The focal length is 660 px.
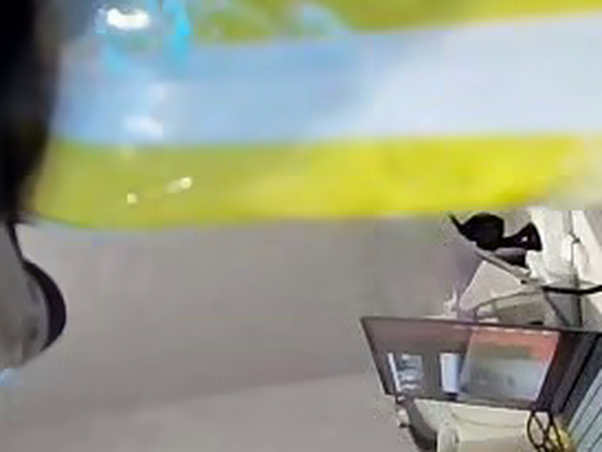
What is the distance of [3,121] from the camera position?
0.230 ft

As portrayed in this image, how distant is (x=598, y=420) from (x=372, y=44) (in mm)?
904

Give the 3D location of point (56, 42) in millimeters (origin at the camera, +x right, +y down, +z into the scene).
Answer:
(-27, -21, 70)

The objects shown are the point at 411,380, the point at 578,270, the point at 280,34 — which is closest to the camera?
the point at 280,34

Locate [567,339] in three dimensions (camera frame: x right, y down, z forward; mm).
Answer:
(281, 119, 828)

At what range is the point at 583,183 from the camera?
8.4cm

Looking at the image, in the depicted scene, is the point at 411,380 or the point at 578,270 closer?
the point at 578,270

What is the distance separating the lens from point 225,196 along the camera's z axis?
0.084 metres

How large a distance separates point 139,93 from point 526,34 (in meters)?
0.040

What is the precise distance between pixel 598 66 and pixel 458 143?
1.5 cm

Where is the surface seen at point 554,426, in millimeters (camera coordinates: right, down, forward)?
(341, 276, 1066)

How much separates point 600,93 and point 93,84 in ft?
0.175

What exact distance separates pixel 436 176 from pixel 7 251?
5.7 cm

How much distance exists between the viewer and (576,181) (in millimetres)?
84

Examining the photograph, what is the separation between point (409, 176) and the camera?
84 mm

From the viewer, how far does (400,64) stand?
0.241 ft

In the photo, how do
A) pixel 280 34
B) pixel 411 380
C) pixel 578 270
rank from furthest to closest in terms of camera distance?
pixel 411 380 → pixel 578 270 → pixel 280 34

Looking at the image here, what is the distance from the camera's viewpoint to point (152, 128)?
2.99 inches

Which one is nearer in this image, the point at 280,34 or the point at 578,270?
the point at 280,34

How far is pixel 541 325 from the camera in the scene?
90.1cm

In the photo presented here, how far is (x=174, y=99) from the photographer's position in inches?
2.93

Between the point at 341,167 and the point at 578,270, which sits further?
the point at 578,270

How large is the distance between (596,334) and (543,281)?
7.9cm
